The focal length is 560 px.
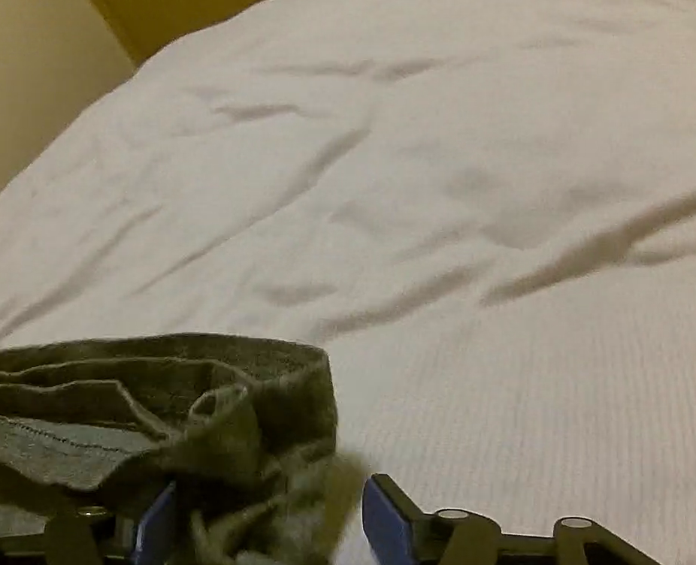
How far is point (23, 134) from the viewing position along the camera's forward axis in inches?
78.25

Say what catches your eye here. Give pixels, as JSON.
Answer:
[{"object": "dark grey knitted garment", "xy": [92, 400]}]

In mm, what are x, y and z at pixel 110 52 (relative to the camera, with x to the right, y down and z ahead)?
(-1143, -1211, 2485)

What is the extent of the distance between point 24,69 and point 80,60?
0.342 m

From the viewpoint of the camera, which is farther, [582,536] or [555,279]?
[555,279]

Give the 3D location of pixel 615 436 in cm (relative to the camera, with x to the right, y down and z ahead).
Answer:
(10.7, 5.6, 19.7)

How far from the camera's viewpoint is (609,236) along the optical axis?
0.945 ft

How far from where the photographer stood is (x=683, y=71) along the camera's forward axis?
14.55 inches

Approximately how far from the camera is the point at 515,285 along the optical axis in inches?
11.45

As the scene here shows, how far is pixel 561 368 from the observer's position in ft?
0.772

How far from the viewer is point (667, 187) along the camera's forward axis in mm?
296

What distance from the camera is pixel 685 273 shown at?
9.86 inches

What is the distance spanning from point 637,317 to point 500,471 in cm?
10.5

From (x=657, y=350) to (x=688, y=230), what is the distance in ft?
0.302

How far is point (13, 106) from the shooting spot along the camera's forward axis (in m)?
1.953
